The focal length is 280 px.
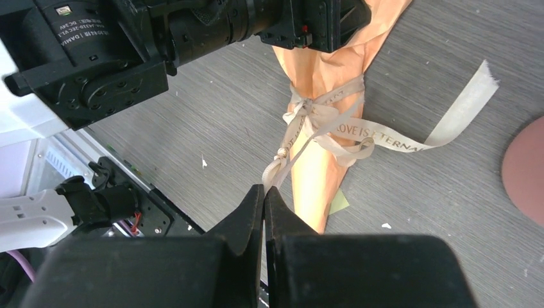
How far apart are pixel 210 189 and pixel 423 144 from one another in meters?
0.31

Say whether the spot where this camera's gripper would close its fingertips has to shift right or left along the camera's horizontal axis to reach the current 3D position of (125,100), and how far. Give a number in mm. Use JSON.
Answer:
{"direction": "left", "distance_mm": 97}

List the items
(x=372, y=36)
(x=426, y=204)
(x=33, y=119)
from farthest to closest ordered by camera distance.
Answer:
(x=426, y=204), (x=372, y=36), (x=33, y=119)

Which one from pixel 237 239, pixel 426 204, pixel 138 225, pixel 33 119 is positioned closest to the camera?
pixel 237 239

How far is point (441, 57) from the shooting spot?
29.9 centimetres

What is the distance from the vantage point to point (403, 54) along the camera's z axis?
0.31 metres

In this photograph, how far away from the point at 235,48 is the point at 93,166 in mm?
370

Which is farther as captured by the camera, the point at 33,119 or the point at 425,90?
the point at 425,90

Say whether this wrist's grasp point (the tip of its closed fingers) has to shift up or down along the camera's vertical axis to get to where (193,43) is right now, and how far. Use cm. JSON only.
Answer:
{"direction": "up", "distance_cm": 10.0}

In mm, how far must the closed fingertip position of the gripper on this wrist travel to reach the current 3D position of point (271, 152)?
247

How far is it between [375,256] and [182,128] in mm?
452

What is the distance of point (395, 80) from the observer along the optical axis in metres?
0.32

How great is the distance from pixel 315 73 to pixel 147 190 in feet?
1.20

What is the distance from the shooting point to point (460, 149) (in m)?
0.30

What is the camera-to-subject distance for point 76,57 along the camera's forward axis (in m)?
0.16

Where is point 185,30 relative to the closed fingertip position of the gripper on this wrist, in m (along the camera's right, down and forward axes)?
(-0.054, -0.106, 0.042)

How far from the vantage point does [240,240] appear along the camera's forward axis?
7.5 centimetres

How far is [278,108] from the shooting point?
1.255ft

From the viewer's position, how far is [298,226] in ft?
0.29

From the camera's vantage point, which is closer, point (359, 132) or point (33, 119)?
point (33, 119)

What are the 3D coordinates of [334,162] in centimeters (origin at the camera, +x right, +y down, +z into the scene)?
(7.6, 0.6, 32.1)

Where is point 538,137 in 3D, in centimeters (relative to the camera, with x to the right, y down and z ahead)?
(25.3, -1.9, 25.7)

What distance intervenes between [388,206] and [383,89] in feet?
0.47

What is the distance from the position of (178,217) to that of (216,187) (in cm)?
9.8

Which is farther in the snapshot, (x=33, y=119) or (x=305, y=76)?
(x=305, y=76)

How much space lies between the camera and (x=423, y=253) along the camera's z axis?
3.2 centimetres

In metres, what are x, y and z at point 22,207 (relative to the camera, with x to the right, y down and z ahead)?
(-0.296, 0.060, 0.330)
